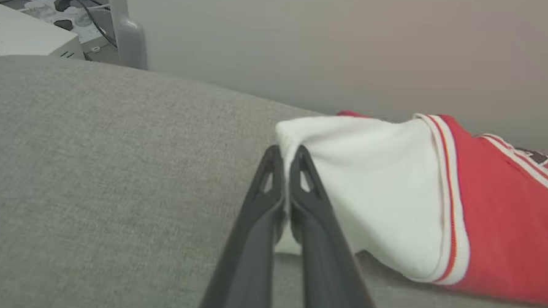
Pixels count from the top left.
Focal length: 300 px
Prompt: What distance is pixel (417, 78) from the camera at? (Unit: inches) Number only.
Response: 16.9

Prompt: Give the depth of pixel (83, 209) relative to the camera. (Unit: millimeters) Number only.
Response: 155

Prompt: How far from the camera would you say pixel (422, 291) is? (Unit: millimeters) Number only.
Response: 168

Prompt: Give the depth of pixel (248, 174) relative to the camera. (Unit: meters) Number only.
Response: 0.192

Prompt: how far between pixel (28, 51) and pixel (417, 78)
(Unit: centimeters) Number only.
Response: 61.7

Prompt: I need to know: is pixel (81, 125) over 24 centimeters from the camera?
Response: No.

